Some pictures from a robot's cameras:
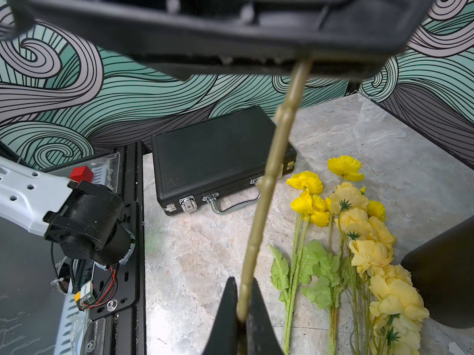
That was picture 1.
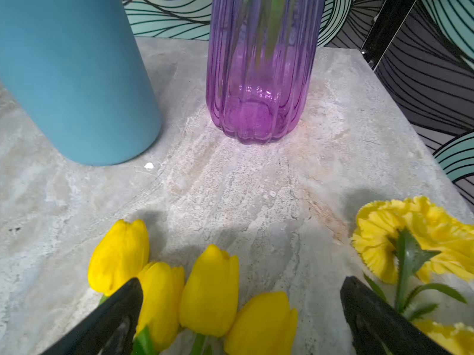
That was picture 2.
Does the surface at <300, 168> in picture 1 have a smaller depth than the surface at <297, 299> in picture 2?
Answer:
No.
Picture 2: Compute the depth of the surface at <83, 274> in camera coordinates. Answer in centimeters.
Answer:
About 14.4 centimeters.
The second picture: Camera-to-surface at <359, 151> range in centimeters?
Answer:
About 23.9 centimeters.
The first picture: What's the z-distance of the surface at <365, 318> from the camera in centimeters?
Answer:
About 29.0 centimeters.
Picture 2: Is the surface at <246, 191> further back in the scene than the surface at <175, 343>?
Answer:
Yes.
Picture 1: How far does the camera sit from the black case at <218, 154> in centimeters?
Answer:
About 43.2 centimeters.
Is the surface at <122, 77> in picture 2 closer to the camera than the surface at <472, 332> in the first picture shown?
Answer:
Yes.
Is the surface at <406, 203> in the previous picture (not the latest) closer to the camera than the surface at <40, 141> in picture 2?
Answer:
No.
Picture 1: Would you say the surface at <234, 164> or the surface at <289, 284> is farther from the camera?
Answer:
The surface at <234, 164>.
